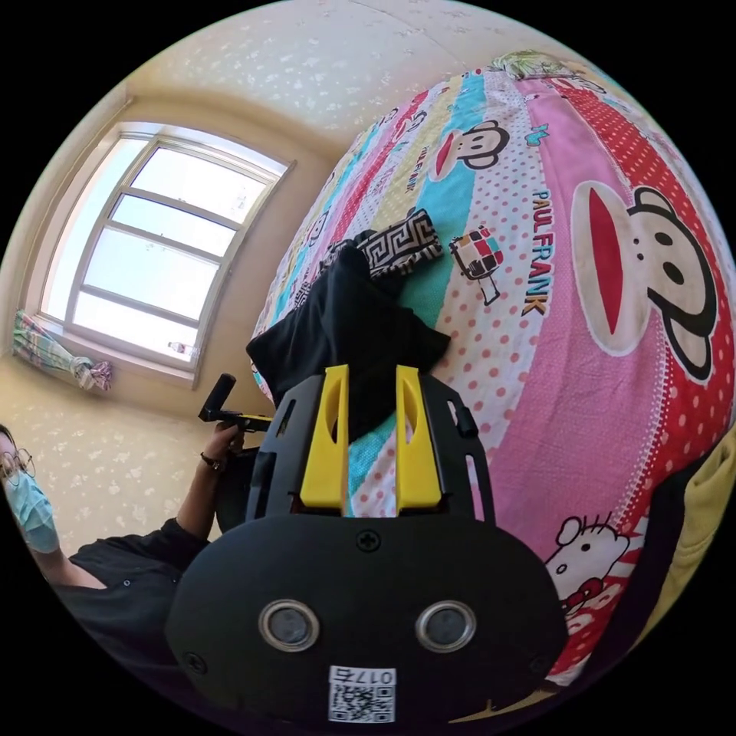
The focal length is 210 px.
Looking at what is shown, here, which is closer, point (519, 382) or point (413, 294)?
point (519, 382)

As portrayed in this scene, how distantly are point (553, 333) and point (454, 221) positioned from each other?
8.00 inches

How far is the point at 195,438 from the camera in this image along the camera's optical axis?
1.10 m

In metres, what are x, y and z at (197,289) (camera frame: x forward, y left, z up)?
(1.210, 1.229, 0.624)

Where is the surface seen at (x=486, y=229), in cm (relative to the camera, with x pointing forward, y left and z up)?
(19.0, -14.0, 16.7)

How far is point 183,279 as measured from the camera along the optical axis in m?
1.13

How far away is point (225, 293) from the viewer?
118.3 centimetres

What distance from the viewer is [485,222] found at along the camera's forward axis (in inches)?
7.57

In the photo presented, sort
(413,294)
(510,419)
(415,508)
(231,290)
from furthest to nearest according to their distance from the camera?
(231,290)
(413,294)
(510,419)
(415,508)

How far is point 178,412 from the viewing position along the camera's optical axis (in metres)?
1.19

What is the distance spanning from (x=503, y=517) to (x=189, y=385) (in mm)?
1710

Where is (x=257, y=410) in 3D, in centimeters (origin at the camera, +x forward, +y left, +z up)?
(154.2, 84.7, -27.9)

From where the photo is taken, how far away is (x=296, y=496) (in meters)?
0.06

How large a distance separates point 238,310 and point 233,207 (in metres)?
0.88

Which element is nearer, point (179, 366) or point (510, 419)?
point (510, 419)

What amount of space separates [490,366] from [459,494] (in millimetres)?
133

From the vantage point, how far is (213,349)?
1240mm

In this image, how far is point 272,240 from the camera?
121.8 cm

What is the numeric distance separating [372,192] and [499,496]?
0.63 metres

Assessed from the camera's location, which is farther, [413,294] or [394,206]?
[394,206]

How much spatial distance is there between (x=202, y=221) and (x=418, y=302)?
5.998 feet

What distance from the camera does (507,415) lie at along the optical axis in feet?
0.45

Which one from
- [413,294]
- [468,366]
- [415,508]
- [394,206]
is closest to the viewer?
[415,508]
